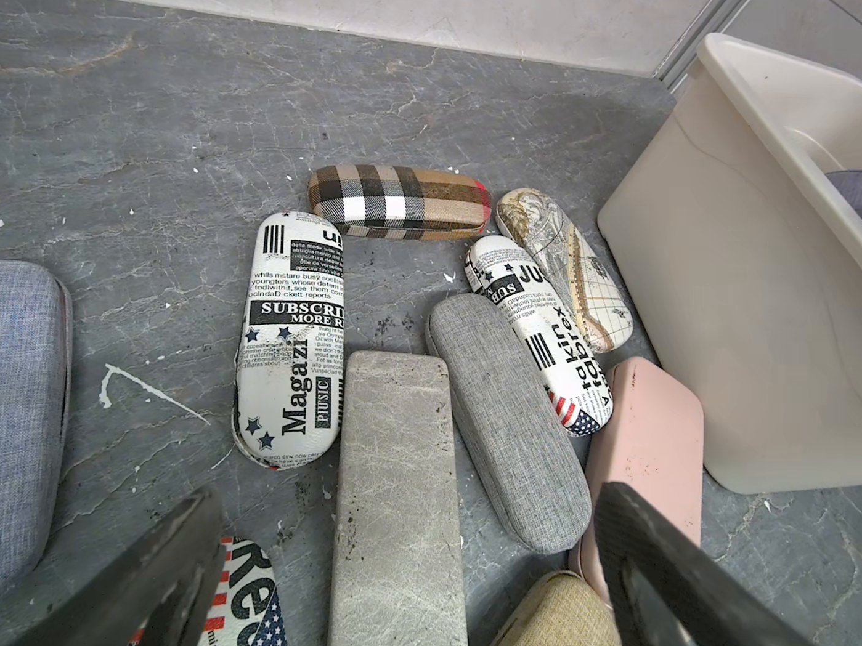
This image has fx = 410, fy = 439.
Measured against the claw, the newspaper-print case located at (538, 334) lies right.
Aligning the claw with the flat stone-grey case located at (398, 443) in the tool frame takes 1 cm left and 9 cm down.
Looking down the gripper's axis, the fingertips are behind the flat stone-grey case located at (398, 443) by 11 cm.
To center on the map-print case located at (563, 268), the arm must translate right.
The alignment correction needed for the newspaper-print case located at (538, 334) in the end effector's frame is 9 cm right and 8 cm down.
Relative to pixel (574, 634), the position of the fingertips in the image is higher.
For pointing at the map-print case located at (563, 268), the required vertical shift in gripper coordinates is down.
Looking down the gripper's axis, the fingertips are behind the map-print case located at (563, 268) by 25 cm.
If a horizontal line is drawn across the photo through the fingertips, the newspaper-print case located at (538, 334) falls above it.
